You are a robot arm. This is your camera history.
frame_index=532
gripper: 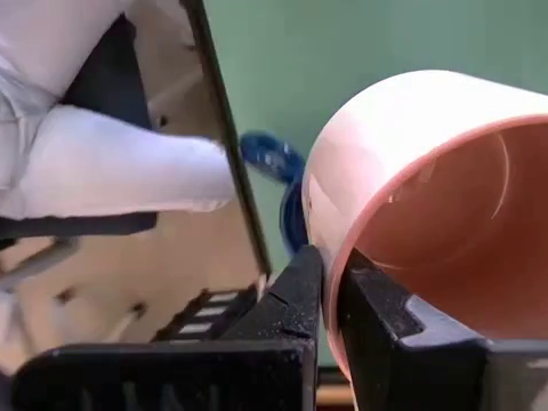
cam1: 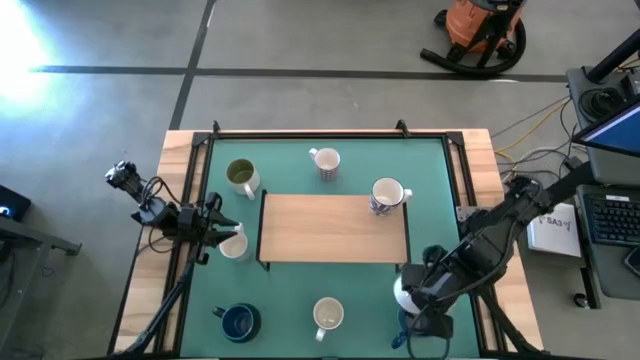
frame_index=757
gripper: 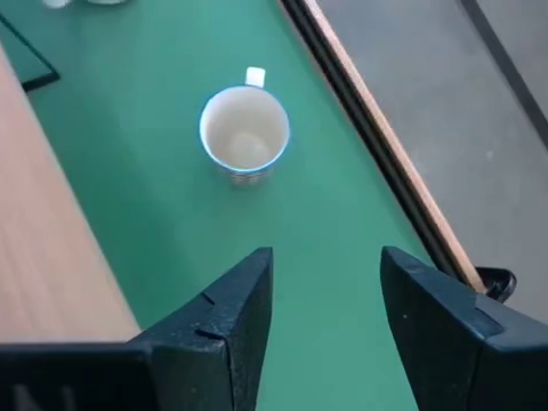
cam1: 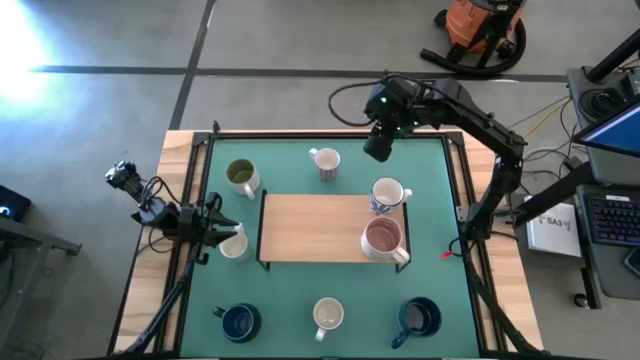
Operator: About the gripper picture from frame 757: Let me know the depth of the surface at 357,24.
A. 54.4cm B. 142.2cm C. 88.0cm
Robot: B. 142.2cm
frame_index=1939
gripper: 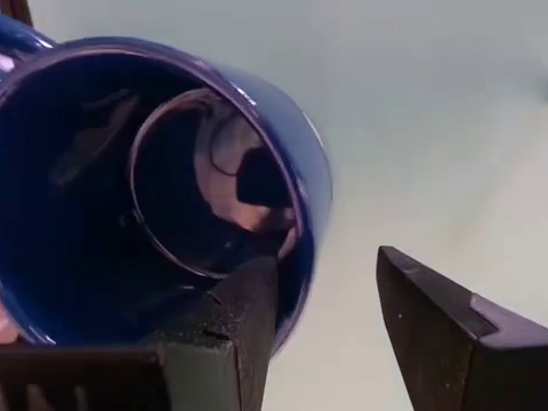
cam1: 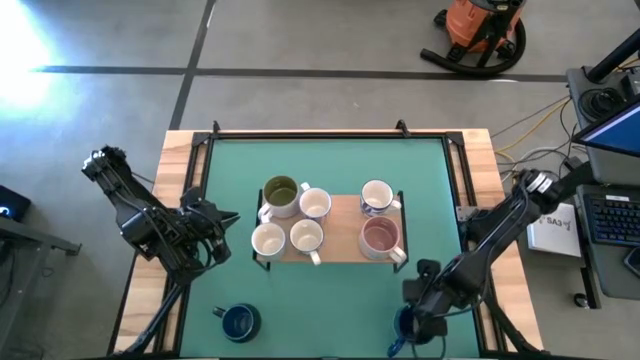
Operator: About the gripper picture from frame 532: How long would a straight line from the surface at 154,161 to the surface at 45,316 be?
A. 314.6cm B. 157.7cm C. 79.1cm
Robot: B. 157.7cm
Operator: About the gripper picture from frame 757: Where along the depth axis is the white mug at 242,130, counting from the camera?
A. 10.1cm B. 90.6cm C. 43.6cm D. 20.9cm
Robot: C. 43.6cm
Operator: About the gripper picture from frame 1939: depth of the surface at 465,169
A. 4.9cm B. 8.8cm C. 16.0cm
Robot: C. 16.0cm
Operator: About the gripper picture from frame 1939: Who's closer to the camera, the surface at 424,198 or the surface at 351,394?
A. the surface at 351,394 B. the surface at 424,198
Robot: B. the surface at 424,198
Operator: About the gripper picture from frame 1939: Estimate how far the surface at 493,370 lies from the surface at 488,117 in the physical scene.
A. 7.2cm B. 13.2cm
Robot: B. 13.2cm
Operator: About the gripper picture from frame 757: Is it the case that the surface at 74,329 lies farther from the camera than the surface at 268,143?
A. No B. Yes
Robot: A. No
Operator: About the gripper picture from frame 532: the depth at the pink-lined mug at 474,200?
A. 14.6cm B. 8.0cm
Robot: A. 14.6cm
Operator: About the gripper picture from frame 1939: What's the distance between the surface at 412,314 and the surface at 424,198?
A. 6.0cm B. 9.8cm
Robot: B. 9.8cm
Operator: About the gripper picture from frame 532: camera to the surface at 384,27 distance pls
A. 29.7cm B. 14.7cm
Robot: A. 29.7cm
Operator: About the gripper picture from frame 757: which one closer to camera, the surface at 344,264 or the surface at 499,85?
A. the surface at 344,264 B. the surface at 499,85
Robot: A. the surface at 344,264
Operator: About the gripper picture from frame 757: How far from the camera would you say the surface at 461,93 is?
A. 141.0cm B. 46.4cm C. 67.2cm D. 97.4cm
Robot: A. 141.0cm
